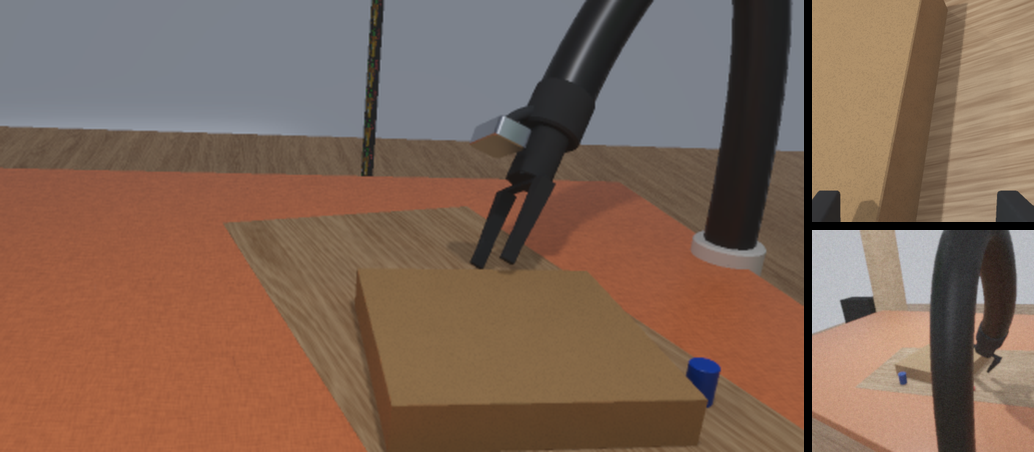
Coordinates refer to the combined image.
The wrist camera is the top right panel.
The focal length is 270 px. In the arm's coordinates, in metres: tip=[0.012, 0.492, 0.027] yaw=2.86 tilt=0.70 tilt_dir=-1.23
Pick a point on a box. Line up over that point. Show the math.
Box: at (824, 107)
Going straight down, the gripper lands at: (948, 215)
Offset right in the picture ≈ -0.058 m
Offset up in the picture ≈ 0.058 m
Picture right, in the arm's axes = (cos(yaw), sin(yaw)) = (cos(2.86), sin(2.86)) = (-0.961, 0.278)
Picture up, in the arm's axes = (-sin(yaw), cos(yaw)) = (-0.278, -0.961)
Move = offset right × picture right + offset up × picture up = -0.058 × (-0.961, 0.278) + 0.058 × (-0.278, -0.961) = (0.040, -0.072) m
Goal = tip + move = (0.012, 0.492) + (0.040, -0.072) = (0.052, 0.420) m
Length of the move = √(0.040² + (-0.072)²) = 0.082 m
Lined up before the move (within 0.02 m)? 0.082 ≥ 0.02, so no
